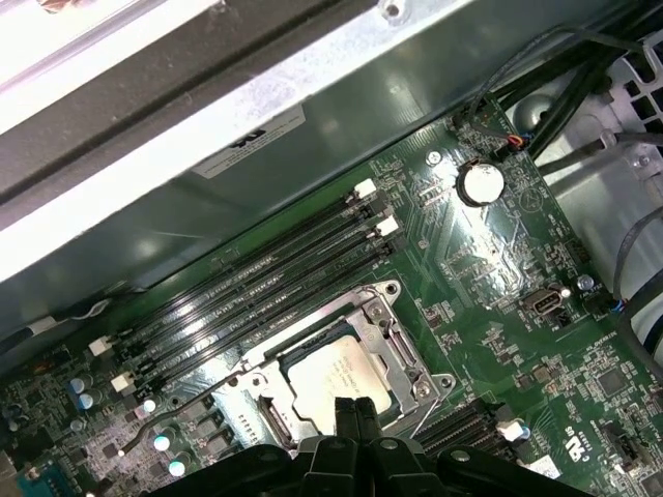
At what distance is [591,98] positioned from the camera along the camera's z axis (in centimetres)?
22.6

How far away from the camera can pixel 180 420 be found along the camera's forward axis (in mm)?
211

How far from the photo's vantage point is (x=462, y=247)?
0.21 m

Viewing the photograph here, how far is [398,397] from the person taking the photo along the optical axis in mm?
203

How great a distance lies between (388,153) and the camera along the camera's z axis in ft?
0.69

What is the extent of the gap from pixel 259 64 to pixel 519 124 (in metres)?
0.20

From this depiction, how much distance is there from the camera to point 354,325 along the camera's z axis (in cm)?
20.2

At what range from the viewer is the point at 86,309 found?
18.4cm

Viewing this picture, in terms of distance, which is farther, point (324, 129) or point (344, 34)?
point (324, 129)

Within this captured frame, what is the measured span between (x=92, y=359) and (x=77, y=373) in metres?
0.01

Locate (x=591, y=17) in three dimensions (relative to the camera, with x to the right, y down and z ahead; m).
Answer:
(0.122, -0.111, 0.190)

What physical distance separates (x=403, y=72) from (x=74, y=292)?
0.14m

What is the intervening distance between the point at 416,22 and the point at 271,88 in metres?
0.02

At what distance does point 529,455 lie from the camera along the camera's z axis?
0.21 meters

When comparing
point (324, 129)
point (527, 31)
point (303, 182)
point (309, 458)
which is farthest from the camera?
point (303, 182)

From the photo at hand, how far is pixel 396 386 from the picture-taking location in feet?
0.67

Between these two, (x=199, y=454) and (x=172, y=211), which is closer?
(x=172, y=211)

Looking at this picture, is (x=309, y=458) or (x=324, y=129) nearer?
(x=309, y=458)

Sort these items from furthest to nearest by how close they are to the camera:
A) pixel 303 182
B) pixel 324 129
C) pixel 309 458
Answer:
1. pixel 303 182
2. pixel 324 129
3. pixel 309 458

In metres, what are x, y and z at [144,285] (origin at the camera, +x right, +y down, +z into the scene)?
(-0.094, 0.016, 0.205)

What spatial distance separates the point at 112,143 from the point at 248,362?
0.17 m

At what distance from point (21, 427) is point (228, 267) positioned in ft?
0.44

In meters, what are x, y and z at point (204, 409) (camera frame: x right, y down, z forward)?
(-0.064, 0.078, 0.204)
